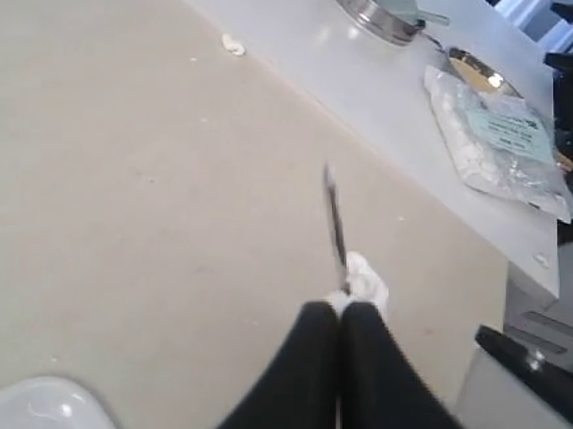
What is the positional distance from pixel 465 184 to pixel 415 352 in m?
0.40

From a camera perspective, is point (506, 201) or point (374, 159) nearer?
point (374, 159)

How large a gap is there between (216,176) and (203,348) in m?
0.20

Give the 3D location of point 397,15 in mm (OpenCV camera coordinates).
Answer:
(210, -379, 1200)

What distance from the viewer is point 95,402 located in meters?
0.40

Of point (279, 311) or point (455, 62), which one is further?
point (455, 62)

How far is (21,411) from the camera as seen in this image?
1.221ft

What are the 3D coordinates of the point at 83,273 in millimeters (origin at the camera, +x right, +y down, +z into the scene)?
(-138, 40, 462)

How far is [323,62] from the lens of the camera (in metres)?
0.97

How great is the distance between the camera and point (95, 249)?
482mm

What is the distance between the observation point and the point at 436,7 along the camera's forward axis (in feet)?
5.62

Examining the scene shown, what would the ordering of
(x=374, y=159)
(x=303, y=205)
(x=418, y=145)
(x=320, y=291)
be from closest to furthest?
(x=320, y=291) < (x=303, y=205) < (x=374, y=159) < (x=418, y=145)

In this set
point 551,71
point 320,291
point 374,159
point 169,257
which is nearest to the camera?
point 169,257

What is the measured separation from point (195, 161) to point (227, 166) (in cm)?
3.6

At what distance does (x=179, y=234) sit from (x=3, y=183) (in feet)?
0.44

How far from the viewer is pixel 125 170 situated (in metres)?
0.56

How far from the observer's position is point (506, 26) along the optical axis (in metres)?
2.13

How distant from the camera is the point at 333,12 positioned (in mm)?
1171

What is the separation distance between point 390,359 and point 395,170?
2.520ft

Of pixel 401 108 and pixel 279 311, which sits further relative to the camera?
pixel 401 108

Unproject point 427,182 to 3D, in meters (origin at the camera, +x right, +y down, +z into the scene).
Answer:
(0.192, -0.044, 0.870)

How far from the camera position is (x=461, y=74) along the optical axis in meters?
1.26

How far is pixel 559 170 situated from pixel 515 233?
22.6 centimetres
